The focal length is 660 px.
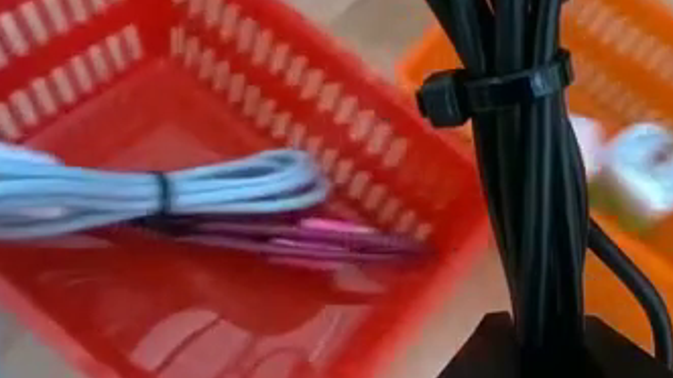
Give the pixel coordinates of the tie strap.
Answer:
[497,88]

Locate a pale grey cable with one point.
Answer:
(110, 190)

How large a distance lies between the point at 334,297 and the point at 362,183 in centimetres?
4.0

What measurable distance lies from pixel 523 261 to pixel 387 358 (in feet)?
0.306

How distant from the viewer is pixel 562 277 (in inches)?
3.36

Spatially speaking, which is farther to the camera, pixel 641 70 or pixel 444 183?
pixel 641 70

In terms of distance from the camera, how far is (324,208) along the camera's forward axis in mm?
239

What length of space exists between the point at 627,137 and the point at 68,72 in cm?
19.5

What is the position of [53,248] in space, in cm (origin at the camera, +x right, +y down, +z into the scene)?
(-8.5, 1.9, 22.0)

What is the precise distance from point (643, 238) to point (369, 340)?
13.1 centimetres

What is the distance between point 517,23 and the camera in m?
0.079

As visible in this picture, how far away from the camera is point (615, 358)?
79mm

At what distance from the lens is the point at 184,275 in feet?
0.730

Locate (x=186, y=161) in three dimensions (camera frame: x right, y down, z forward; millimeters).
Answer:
(-51, -9, 245)

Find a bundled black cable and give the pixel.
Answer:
[505, 41]

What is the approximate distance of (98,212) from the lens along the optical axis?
0.653 feet

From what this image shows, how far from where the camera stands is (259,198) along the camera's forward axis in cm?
22.1

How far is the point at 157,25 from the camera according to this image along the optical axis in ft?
0.824

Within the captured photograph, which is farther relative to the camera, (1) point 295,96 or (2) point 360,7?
(2) point 360,7

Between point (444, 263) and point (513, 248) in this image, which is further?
point (444, 263)
